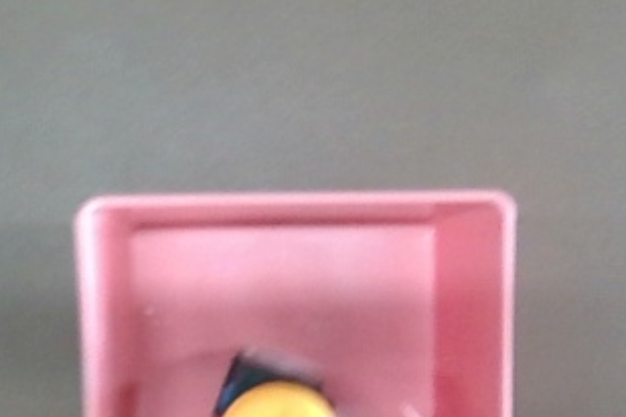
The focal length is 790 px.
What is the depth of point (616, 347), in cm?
34.1
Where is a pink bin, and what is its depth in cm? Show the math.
Pixel: (298, 211)
Edge pixels: (81, 360), (511, 352)
Apparent span = sqrt((511 - 81)^2 + (360 - 352)^2) = 430 px
Actual span ≈ 14.4 cm
Depth = focal length * actual span / apparent span = 790 * 14.4 / 430 = 26.5 cm
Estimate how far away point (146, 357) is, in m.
0.328
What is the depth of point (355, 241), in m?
0.328
